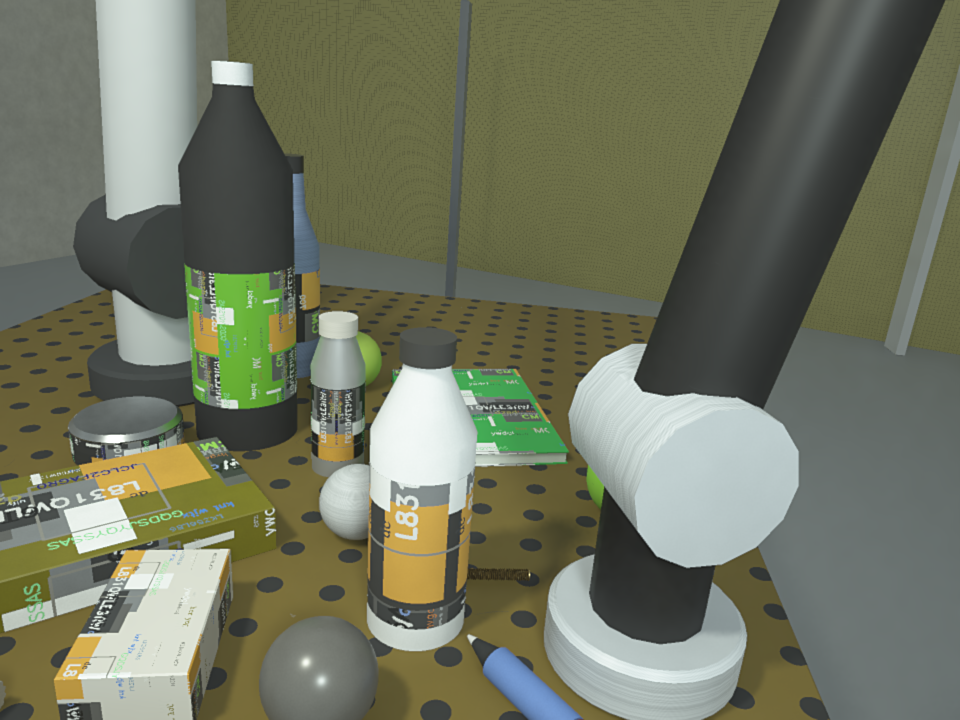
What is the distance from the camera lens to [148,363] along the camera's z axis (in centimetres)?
70.4

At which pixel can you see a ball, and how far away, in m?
(319, 672), 0.331 m

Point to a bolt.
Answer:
(498, 574)

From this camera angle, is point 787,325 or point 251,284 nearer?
point 787,325

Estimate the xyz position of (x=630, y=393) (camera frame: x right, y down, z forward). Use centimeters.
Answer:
(7.5, 1.7, 36.6)

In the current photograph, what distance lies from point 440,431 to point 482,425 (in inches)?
12.01

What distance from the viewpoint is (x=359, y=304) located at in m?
1.077

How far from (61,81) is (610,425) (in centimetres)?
419.3

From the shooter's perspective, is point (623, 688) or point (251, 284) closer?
point (623, 688)

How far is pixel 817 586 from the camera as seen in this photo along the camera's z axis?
5.172 feet

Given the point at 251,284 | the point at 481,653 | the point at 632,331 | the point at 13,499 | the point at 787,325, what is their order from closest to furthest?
the point at 787,325
the point at 481,653
the point at 13,499
the point at 251,284
the point at 632,331

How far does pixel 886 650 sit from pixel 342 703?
4.644ft

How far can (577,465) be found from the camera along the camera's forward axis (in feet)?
2.114

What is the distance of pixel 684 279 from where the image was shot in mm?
346

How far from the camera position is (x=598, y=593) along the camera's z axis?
1.315 ft

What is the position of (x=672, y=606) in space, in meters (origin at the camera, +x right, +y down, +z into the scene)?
(0.099, 0.127, 0.377)

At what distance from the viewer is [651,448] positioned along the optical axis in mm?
329

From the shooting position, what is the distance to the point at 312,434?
594mm

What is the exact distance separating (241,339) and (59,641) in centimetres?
25.8
